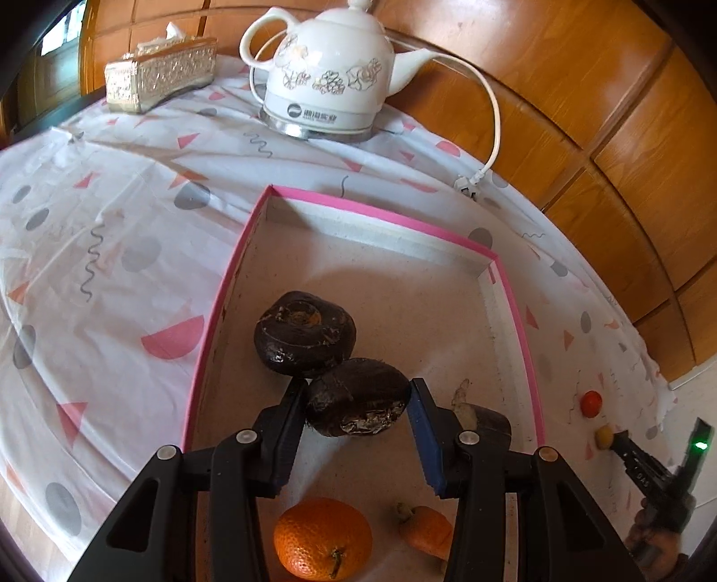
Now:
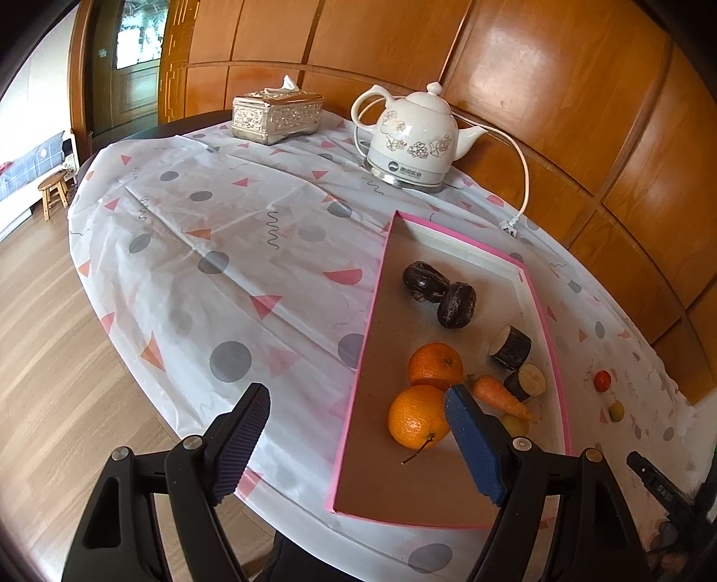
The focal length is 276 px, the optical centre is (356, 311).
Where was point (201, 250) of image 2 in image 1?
[16, 326]
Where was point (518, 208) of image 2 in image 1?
[482, 160]
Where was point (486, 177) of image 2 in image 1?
[436, 118]
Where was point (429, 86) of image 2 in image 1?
[351, 1]
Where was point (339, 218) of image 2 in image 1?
[187, 213]
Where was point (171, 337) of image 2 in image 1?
out of view
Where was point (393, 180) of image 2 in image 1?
[299, 131]
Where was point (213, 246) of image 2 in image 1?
[24, 315]
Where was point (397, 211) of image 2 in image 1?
[272, 188]
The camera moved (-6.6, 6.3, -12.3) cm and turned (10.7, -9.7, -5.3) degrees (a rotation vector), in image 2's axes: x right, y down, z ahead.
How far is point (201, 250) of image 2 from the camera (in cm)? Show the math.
Same point in image 1: (16, 326)
Lens distortion: too large to triangulate
Estimated depth ≈ 22.8 cm
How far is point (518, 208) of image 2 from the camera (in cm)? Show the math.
Same point in image 1: (482, 160)
Lens distortion: too large to triangulate
Estimated depth ≈ 46.8 cm
